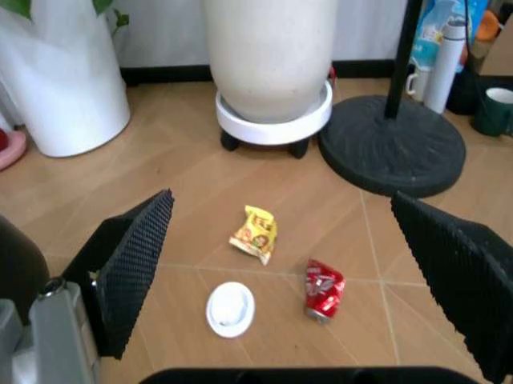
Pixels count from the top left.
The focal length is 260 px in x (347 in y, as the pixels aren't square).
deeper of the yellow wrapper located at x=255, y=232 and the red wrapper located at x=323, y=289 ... The yellow wrapper.
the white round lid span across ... 9.7 cm.
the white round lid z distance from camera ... 51.0 cm.
